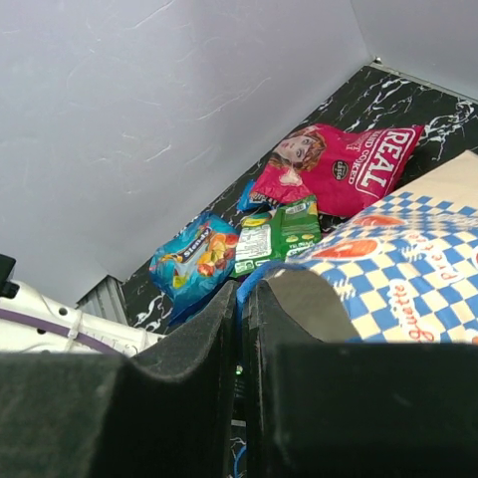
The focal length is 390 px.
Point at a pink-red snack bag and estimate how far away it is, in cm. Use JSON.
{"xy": [350, 169], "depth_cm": 60.0}
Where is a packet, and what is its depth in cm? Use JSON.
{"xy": [190, 266], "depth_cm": 66.5}
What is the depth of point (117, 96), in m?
0.653
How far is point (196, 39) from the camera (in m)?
0.660
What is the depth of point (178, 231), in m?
0.862
